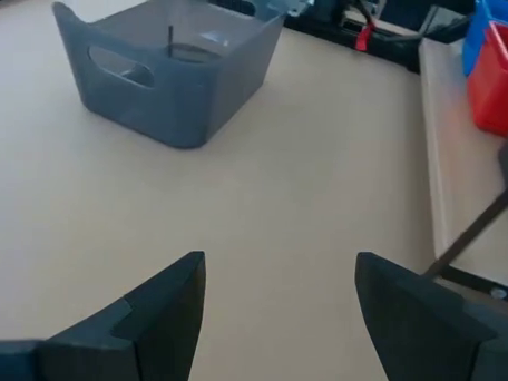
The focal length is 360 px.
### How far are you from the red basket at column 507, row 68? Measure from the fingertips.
31.2 cm.

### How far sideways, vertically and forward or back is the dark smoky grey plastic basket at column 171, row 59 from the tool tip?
Left: 6.4 cm, up: 6.4 cm and forward: 16.5 cm.

